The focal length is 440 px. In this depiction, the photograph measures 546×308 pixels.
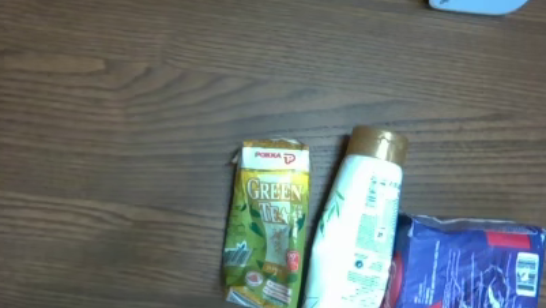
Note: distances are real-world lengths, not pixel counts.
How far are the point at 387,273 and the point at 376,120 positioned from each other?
0.460ft

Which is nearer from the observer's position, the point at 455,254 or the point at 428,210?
the point at 455,254

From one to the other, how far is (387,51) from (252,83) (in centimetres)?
13.0

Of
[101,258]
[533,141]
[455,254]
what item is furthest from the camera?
[533,141]

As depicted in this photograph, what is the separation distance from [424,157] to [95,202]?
29.2 centimetres

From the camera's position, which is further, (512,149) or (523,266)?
(512,149)

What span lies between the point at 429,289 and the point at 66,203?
0.988ft

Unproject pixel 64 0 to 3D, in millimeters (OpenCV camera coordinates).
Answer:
(-183, -134, 396)

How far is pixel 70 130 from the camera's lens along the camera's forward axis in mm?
377

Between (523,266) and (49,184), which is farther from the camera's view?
(49,184)

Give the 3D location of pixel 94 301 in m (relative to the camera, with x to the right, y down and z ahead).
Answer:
(-0.148, 0.123, 0.356)

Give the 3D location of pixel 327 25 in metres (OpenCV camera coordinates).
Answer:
(0.050, -0.117, 0.417)

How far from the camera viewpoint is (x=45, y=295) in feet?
1.16

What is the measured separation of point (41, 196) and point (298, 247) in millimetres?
220

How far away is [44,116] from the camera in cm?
37.7

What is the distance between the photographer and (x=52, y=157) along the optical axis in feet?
1.22

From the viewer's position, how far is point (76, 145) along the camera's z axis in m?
0.38

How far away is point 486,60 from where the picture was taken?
42.8 centimetres

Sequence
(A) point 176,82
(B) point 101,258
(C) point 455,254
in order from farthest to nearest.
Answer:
1. (A) point 176,82
2. (B) point 101,258
3. (C) point 455,254

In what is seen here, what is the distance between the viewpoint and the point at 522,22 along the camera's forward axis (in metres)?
0.44

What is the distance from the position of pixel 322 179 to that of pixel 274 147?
7.1 centimetres

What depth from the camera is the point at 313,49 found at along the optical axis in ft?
1.35

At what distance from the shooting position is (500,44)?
0.43 meters
